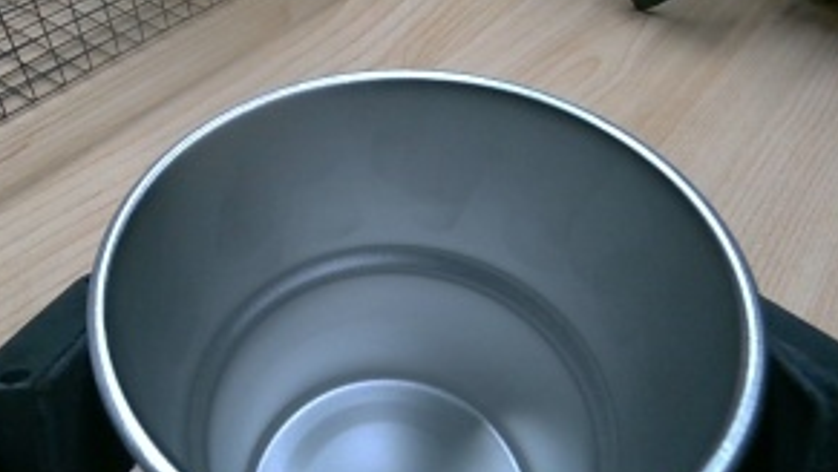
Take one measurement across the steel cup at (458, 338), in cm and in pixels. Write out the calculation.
Real size ≈ 6.6 cm
Edges: (90, 338), (764, 338)
Size in the image = 764 - 90 = 674 px
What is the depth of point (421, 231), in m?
0.101
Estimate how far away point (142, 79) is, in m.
0.252
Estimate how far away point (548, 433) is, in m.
0.103
